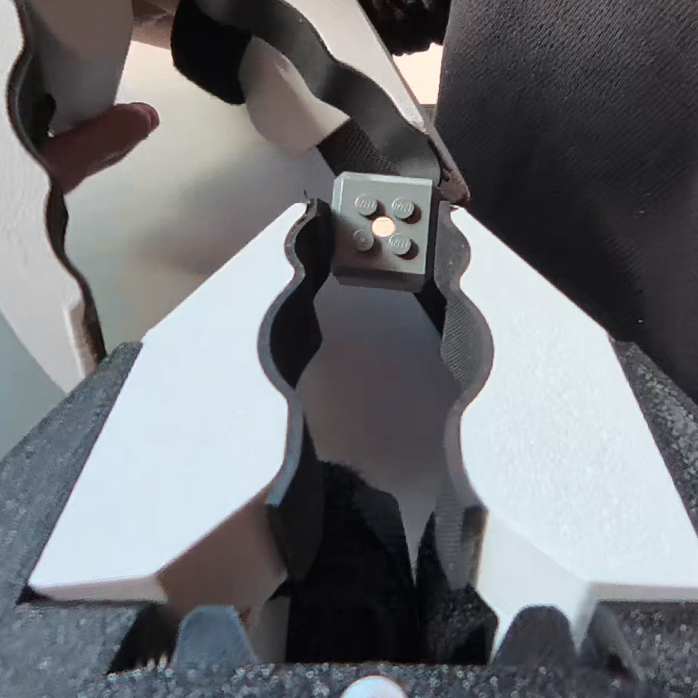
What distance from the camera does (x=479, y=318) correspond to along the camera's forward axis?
0.326 feet

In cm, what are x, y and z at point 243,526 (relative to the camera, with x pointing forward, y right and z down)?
(7.1, -1.1, 1.8)

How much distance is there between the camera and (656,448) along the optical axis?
7.8cm

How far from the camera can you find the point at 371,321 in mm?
266

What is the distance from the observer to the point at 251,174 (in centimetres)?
31.3

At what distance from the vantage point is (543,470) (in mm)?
76

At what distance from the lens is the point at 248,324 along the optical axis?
0.098 meters

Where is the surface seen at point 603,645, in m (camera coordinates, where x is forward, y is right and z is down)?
(0.065, 0.026, 0.029)

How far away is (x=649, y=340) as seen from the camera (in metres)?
0.214

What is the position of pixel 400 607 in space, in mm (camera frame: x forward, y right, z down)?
(199, 17, 76)

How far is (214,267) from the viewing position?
265 millimetres

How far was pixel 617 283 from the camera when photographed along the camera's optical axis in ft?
0.724
